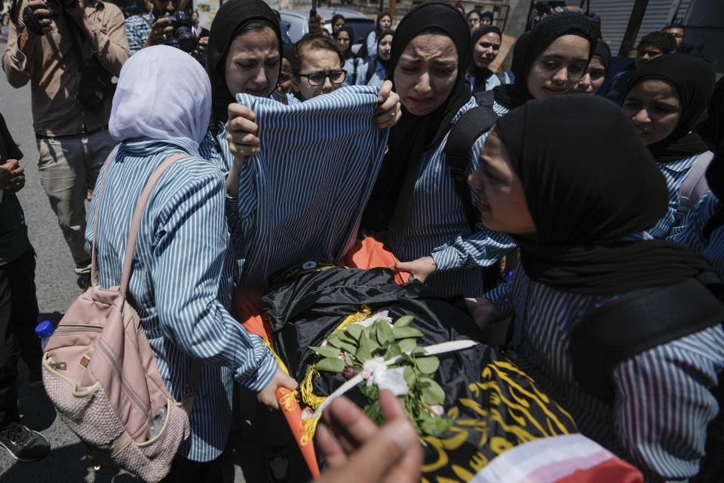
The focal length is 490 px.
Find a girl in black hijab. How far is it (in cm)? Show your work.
Location: (671, 120)
Edges: (670, 55), (670, 233)
Size in pixels = 233 - 55 = 178 px
Physical size ≈ 50.4 cm
Depth = focal length * physical size / size in pixels = 490 * 50.4 / 178 = 138.7 cm
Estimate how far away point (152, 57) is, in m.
0.920
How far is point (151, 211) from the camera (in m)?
0.839
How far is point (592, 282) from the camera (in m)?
0.691
